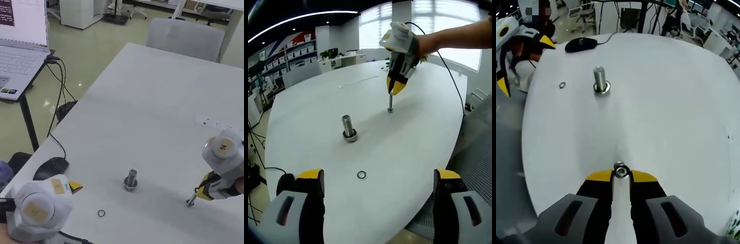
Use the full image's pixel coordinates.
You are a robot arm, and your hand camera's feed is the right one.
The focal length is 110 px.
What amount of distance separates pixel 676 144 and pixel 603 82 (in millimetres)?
193

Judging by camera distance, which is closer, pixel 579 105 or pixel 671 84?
pixel 579 105

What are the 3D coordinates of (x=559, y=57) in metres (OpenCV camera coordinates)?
(-0.195, -0.220, 0.277)

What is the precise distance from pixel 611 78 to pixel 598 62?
7.3 cm

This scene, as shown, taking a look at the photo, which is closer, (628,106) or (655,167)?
(655,167)

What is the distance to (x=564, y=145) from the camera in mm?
192

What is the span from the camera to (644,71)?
257 mm

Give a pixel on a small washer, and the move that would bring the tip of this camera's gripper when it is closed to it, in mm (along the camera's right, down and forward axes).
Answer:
[620, 170], offset (0, -4, 3)

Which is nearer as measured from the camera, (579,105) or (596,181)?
(596,181)

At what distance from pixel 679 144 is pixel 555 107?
28.7cm

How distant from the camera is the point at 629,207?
158 mm

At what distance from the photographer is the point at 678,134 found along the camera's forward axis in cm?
20.7

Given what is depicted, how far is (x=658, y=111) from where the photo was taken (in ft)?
0.728

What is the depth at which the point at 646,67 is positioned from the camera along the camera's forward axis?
0.263m

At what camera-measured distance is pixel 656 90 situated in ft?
0.785

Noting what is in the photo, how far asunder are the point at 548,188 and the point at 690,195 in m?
0.315

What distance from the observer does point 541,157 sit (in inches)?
7.12

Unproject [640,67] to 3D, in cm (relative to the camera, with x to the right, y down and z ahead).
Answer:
(6.1, -14.8, 26.2)
